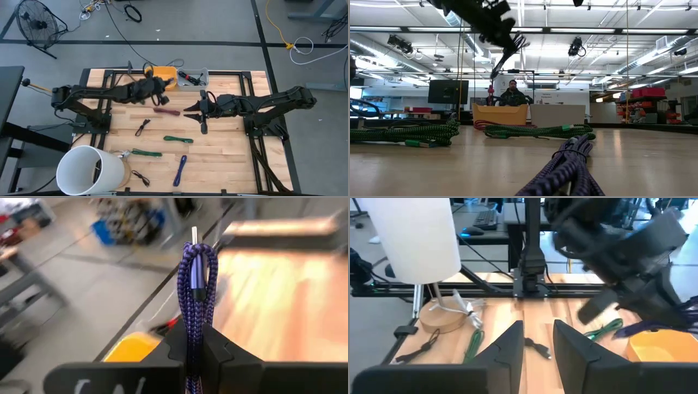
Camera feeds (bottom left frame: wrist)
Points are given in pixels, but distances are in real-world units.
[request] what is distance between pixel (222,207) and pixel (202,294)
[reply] Around 3.30 metres.
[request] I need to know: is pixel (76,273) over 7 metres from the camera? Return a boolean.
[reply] False
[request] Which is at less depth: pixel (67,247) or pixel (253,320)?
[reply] Pixel (253,320).
